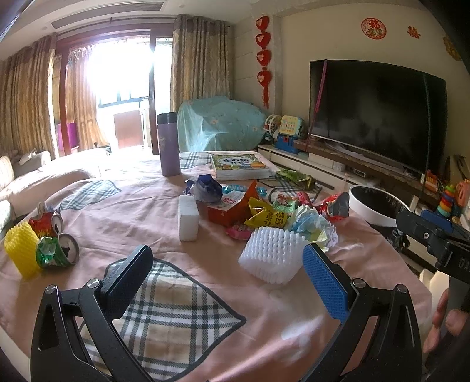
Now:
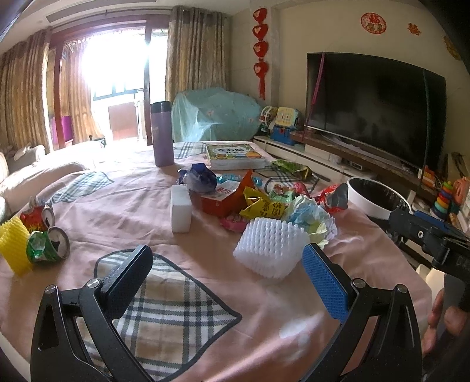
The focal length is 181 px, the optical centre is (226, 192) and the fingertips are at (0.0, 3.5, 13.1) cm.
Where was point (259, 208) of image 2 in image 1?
[263, 218]
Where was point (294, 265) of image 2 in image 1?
[296, 271]
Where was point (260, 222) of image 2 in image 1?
[264, 231]
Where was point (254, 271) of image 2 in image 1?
[258, 277]
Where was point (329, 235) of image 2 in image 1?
[330, 243]
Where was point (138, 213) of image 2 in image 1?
[146, 222]
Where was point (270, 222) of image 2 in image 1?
[274, 231]
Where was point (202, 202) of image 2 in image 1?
[209, 212]
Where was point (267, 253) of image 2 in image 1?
[270, 260]
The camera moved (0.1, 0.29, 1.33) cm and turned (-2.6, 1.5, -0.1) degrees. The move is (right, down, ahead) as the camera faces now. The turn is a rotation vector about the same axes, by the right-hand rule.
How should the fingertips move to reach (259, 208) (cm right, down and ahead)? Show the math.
In image 1: (263, 218)
Lens distortion: small
Corrected for the turn = (263, 218) rotated by (2.6, -1.5, 0.1) degrees = (258, 210)
Disparity in y = 210 - 208 = 2 px, too small to triangulate
Depth by eye ≈ 23.7 cm
Right of the camera = (x - centre x) * depth / focal length = (259 - 226) * 23.7 / 181 = 4.3 cm
Down from the camera = (y - centre y) * depth / focal length = (208 - 192) * 23.7 / 181 = 2.1 cm
Offset = (right, down, depth) - fingertips = (4.3, 2.1, 23.7) - (0.0, 3.5, 13.1) = (4.3, -1.4, 10.6) cm
Is that point where the fingertips would close? no
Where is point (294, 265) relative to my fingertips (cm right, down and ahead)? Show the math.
In image 1: (296, 271)
Lens distortion: too large to triangulate
Depth by eye ≈ 17.8 cm
Right of the camera ≈ 7.5 cm
Down from the camera ≈ 7.9 cm
Offset = (right, down, depth) - fingertips = (7.5, 7.9, 17.8) - (0.0, 3.5, 13.1) = (7.5, 4.4, 4.7) cm
Is that point where the fingertips would close? no
